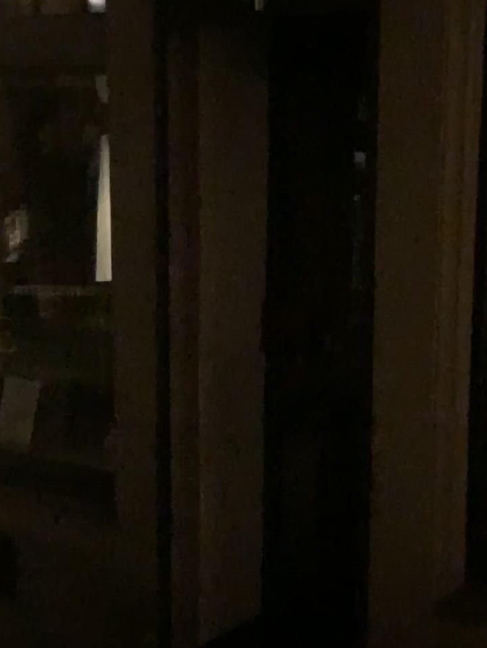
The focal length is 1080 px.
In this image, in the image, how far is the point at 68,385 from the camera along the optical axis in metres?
4.67

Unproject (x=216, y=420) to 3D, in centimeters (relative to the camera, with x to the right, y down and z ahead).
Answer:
(-9, 34, 381)

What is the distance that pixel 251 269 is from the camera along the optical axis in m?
3.83

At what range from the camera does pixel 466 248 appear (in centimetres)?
291

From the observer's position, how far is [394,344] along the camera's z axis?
301cm

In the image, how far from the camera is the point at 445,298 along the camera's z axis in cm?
291

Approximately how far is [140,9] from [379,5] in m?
0.81

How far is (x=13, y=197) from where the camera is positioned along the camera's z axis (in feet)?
15.5

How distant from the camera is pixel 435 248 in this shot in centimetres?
290

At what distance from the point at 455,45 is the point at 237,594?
2175 millimetres

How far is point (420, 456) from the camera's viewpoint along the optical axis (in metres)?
3.02

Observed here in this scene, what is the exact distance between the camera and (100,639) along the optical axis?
3.82 meters

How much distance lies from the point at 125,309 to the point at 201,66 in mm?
863

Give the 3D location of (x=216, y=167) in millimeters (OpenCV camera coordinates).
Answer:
(-91, -535, 3691)

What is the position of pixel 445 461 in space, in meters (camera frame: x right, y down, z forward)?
(0.56, 0.38, 3.00)
